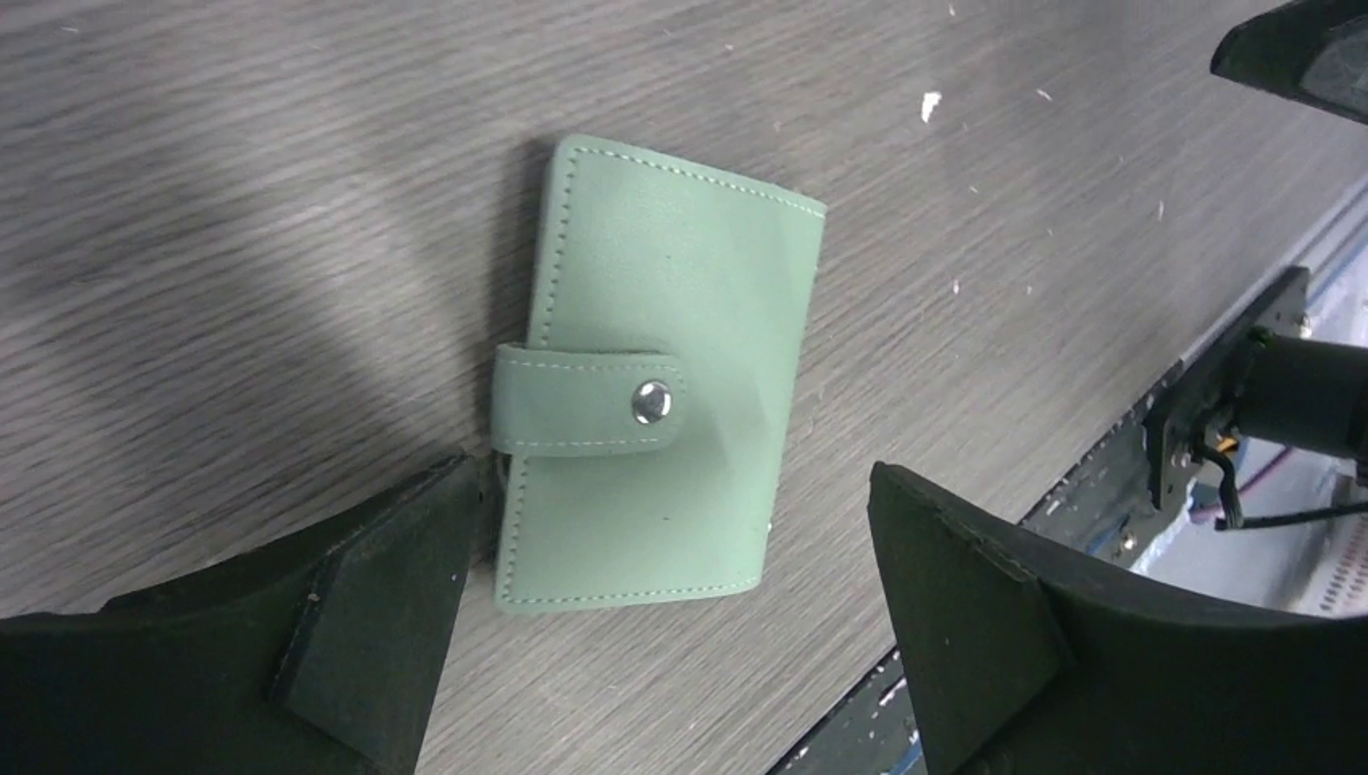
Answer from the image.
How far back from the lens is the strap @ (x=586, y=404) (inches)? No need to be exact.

6 inches

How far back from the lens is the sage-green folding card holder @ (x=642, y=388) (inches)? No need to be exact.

6 inches

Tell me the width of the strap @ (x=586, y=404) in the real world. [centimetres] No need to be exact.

2 centimetres

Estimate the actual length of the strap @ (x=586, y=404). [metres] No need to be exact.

0.04 metres

